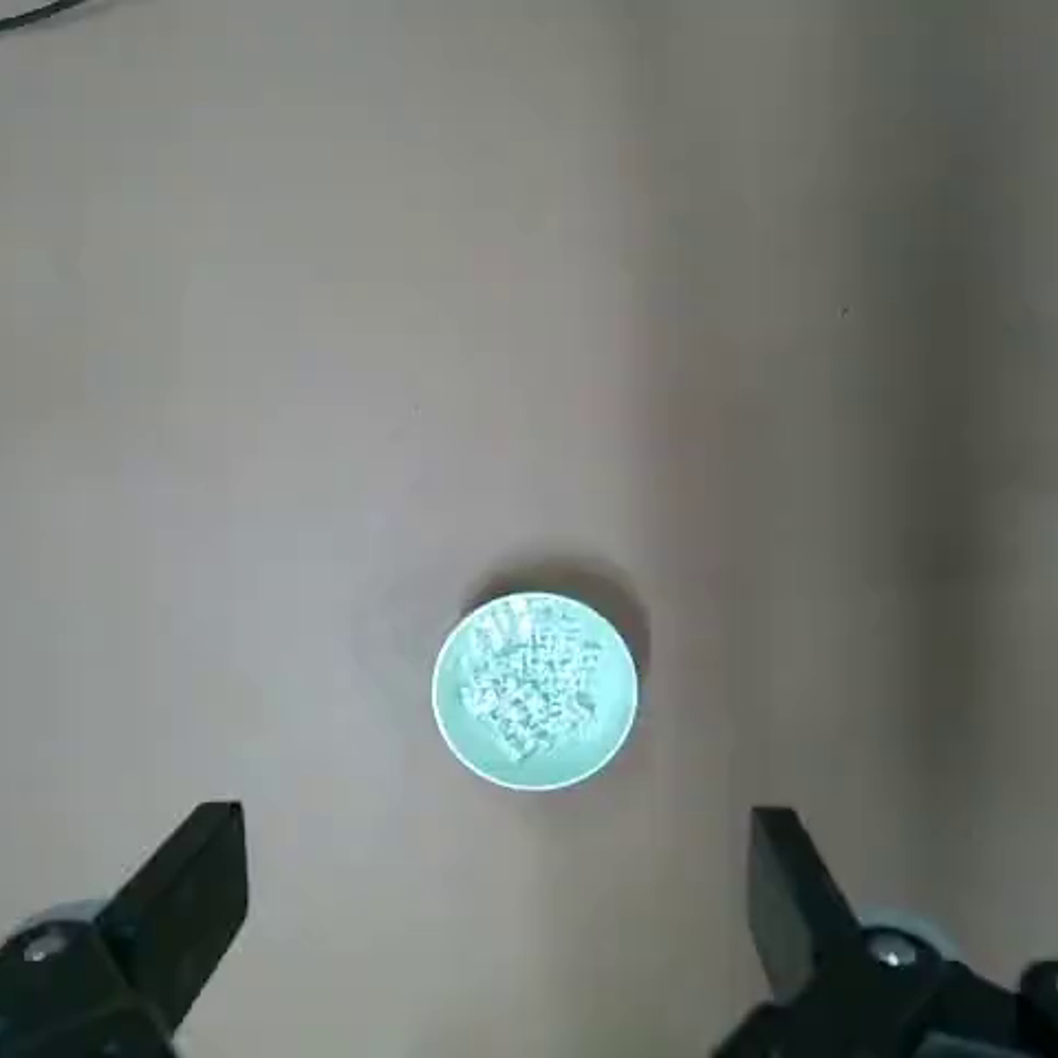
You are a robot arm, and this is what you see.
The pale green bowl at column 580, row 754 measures 14 centimetres across.
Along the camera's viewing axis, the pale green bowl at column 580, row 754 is 59 centimetres out.
